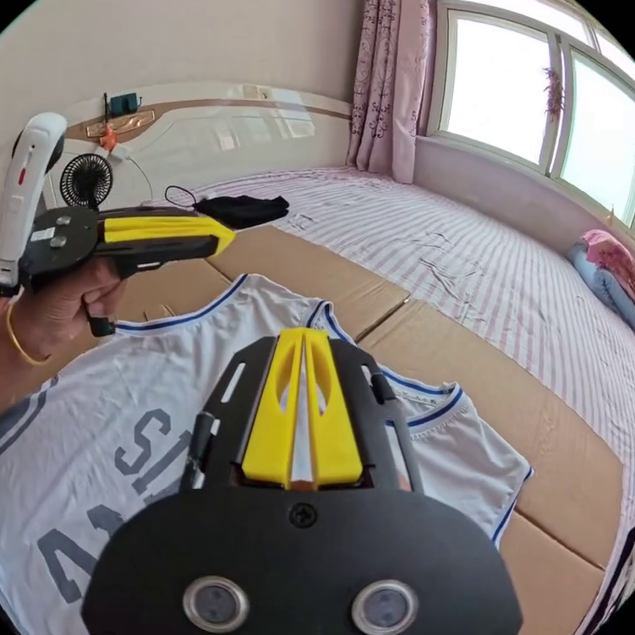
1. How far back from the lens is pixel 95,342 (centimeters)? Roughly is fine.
33 cm
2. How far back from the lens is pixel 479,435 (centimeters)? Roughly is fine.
27 cm
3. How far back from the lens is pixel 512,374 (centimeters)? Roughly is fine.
36 cm
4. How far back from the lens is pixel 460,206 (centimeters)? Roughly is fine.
148 cm
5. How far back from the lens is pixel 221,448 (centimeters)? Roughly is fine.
6 cm
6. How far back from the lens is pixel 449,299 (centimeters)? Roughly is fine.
57 cm
